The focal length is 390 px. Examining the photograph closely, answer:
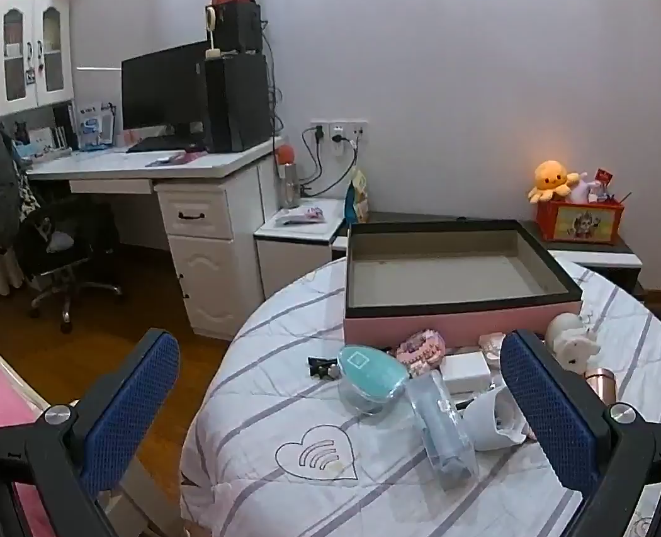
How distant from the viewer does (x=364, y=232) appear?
0.611 meters

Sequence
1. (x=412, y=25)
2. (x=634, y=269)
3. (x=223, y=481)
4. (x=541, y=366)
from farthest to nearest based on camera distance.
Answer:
(x=412, y=25), (x=634, y=269), (x=223, y=481), (x=541, y=366)

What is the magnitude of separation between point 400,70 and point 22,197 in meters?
1.726

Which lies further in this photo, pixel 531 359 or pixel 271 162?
pixel 271 162

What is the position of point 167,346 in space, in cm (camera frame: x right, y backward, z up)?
(-4.6, -10.4, -2.3)

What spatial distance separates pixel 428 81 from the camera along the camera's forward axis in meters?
1.361

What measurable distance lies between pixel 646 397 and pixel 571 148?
1.361 m

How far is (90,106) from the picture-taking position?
1844 millimetres

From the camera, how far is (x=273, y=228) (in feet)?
4.822

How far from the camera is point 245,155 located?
4.333 feet

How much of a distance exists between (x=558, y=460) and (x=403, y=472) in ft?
0.795

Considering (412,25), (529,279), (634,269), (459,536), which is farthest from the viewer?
(412,25)

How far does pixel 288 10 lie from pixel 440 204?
1060mm

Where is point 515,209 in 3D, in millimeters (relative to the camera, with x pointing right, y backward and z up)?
(783, -1493, 233)

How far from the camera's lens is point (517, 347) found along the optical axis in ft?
0.327

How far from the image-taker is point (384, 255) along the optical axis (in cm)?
61.8

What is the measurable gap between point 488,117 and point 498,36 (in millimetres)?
335

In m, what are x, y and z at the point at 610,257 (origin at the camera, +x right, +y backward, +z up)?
(1.021, -1.149, 0.007)

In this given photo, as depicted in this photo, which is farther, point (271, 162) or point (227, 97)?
point (271, 162)

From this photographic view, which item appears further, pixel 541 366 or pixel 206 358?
pixel 206 358

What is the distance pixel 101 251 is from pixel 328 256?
1134mm

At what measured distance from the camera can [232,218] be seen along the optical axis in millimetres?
1296

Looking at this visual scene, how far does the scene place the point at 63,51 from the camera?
1689 mm
